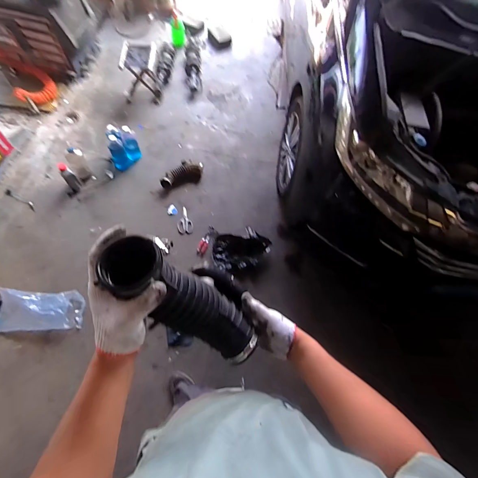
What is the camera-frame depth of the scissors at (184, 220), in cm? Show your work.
Edge pixels: (183, 206), (183, 234)
Actual size across the line of sight ≈ 18.9 cm
Size in the image = 234 − 206 = 28 px
Focal length ≈ 280 px
Distance from the camera = focal length × actual size ÷ size in the image = 280 × 18.9 ÷ 28 = 189.0 cm
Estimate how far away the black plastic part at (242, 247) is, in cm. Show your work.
Edge pixels: (211, 250), (270, 249)
Actual size across the line of sight ≈ 36.9 cm
Size in the image = √((270 − 211)² + (250 − 249)²) = 59 px
Distance from the camera = focal length × actual size ÷ size in the image = 280 × 36.9 ÷ 59 = 175.1 cm
